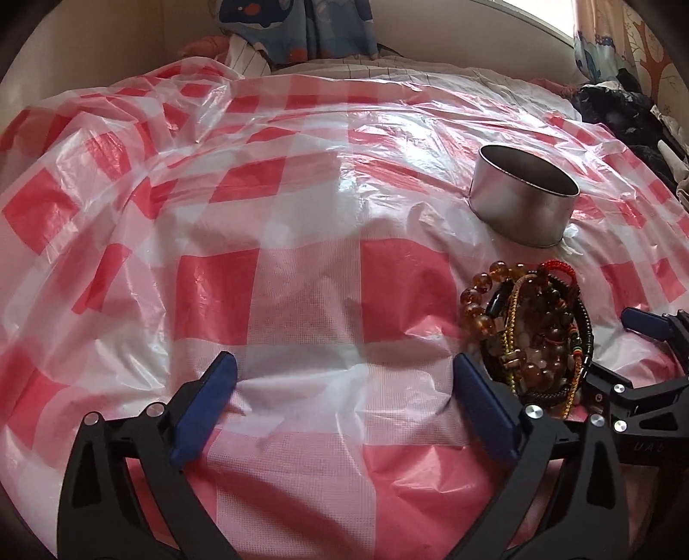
**From where the camera is, is the red-and-white checked plastic sheet at (267, 280) the more distant one compared to pixel (327, 398)? True or false?**
true

**From where the camera is, is pixel (358, 365) the more distant one compared to pixel (243, 303)? True or false?**
false

**From where the camera is, is pixel (218, 371) the more distant one compared to pixel (159, 404)? True or false?**
true

**From where the camera is, is pixel (274, 311) the more distant one compared to pixel (412, 97)? True or false?**
false

